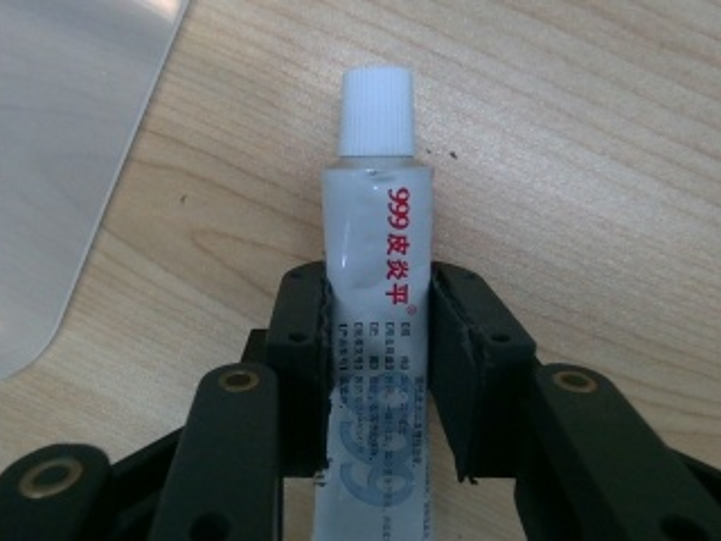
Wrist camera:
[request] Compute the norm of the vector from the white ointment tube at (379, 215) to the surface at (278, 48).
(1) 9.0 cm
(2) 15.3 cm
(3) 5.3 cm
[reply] (3)
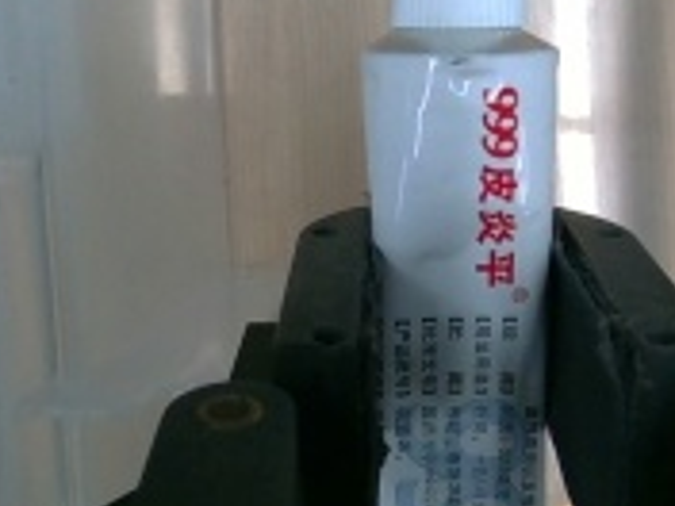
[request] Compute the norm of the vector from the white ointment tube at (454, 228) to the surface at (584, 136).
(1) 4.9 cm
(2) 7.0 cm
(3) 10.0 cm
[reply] (3)
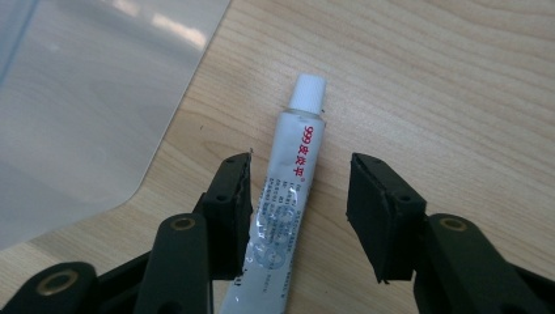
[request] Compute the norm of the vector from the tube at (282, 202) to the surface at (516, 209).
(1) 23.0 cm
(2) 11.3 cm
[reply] (2)
